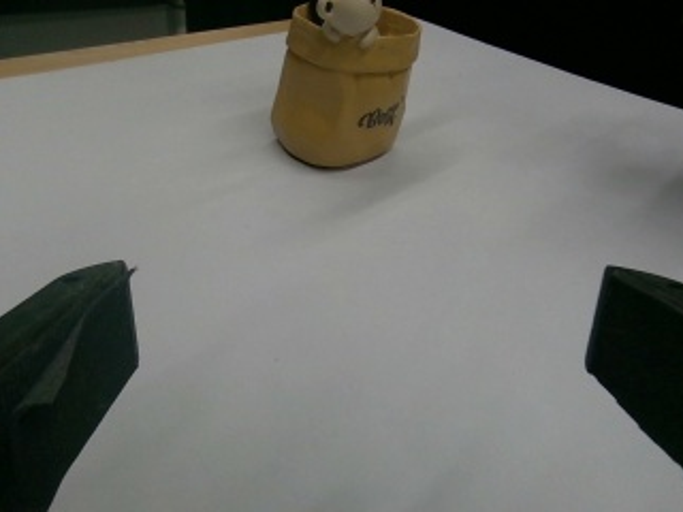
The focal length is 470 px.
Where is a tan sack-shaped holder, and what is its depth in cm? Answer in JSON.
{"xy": [344, 90], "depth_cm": 25.1}
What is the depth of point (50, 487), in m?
0.06
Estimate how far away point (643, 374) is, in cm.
7.9
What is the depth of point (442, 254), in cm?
23.3
